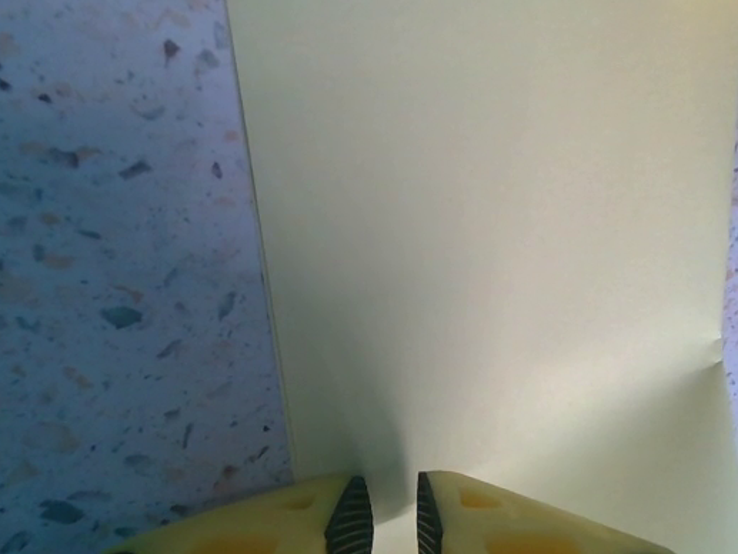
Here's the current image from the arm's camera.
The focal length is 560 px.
By my estimate, pixel (527,360) is 10.0 cm from the camera.
Out of pixel (631,114) and pixel (80,504), closest to the camera is pixel (80,504).
Comparing how far pixel (270,413) and pixel (653,350) are from the camera, the nearer is pixel (270,413).
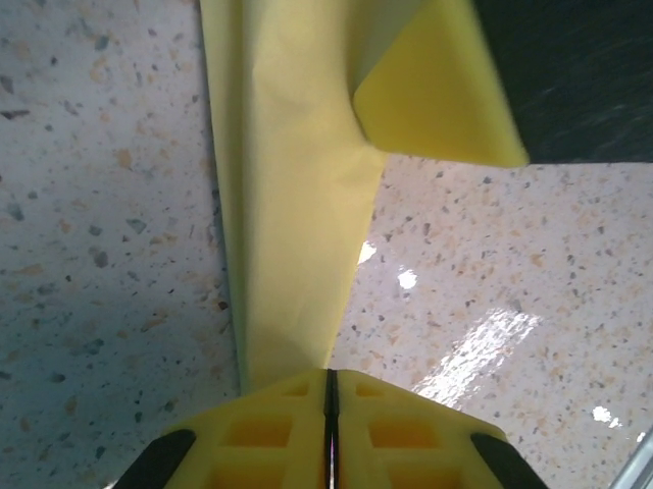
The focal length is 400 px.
By my estimate, pixel (346,439) is 6.1 cm from the camera.
Out of pixel (474,169) and pixel (258,383), closest to the camera is pixel (258,383).
Comparing how far pixel (6,170) and pixel (466,381) are from the camera, the nearer is pixel (6,170).
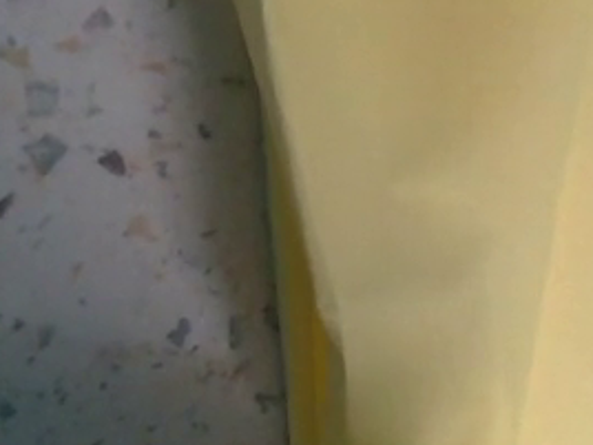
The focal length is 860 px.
By my estimate, pixel (295,149) is 8.4 cm from the camera.
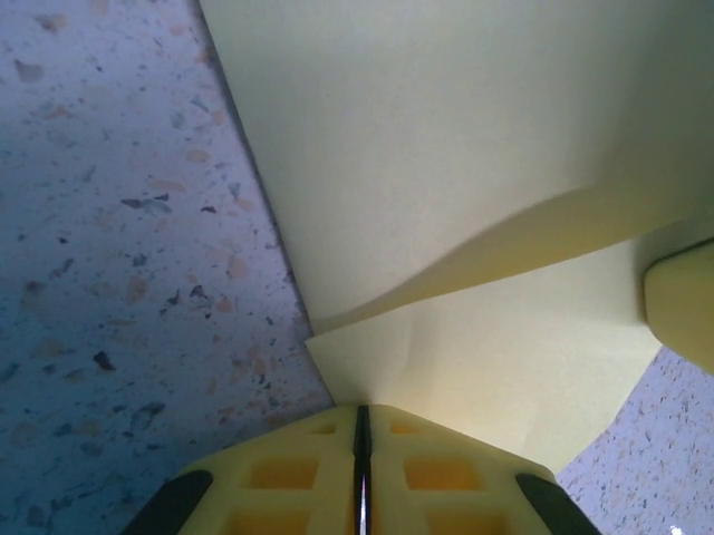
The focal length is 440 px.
By my estimate, pixel (30,508) is 6.7 cm from the camera.
